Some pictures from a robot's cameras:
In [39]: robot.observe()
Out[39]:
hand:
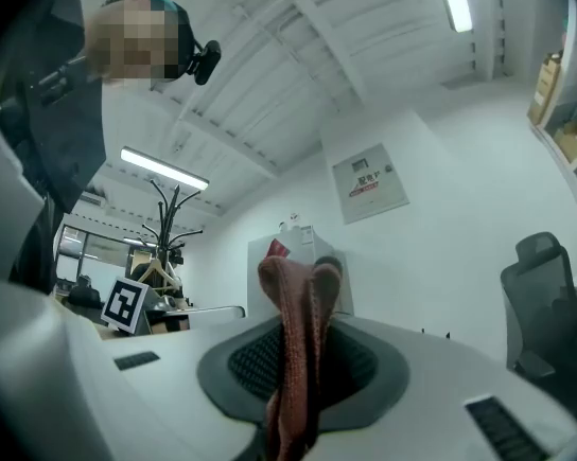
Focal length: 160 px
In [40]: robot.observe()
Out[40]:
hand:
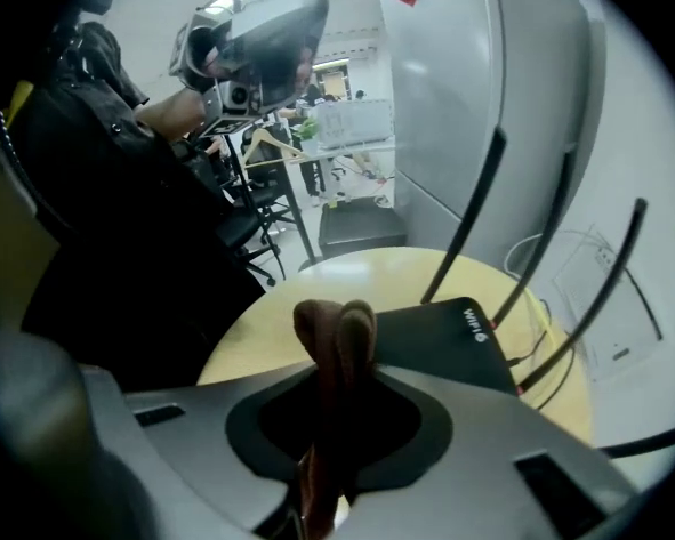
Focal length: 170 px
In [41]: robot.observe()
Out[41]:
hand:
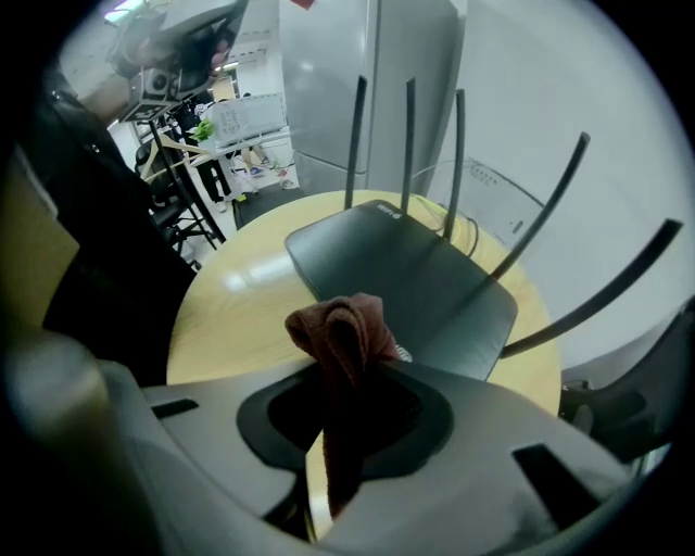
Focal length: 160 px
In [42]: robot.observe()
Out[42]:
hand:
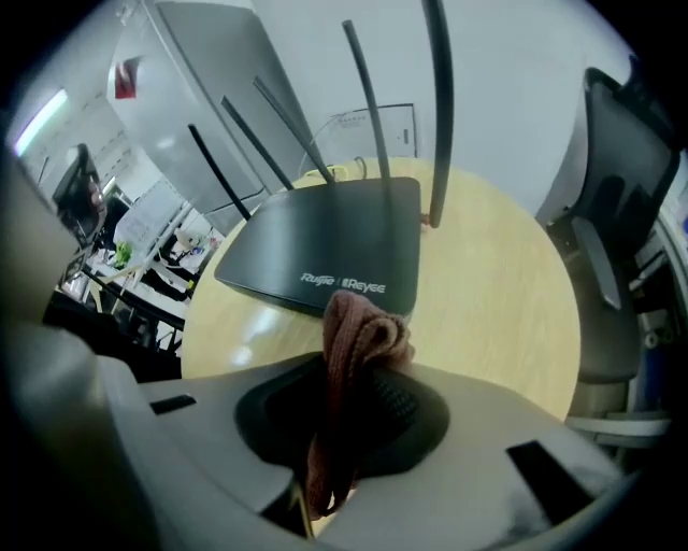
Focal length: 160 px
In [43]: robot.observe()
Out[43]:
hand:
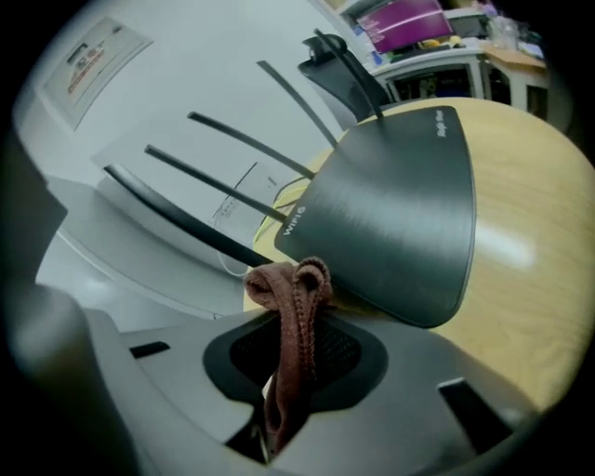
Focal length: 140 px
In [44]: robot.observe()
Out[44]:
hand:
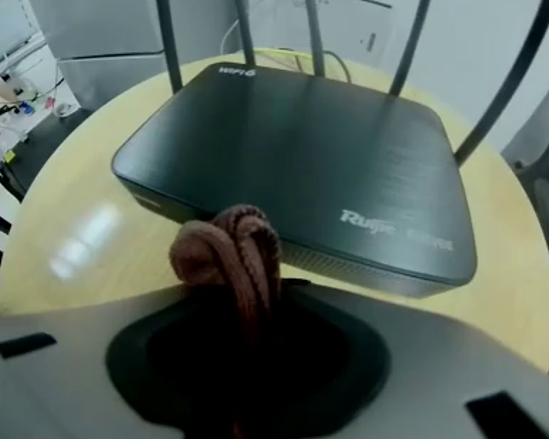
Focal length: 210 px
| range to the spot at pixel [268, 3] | 0.40 m. |
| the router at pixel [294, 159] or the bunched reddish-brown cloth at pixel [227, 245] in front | The bunched reddish-brown cloth. |
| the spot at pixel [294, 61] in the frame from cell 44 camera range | 0.27 m. |
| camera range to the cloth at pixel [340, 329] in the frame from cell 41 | 0.09 m. |
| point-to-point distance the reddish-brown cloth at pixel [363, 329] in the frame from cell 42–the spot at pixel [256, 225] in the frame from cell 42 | 0.21 m. |
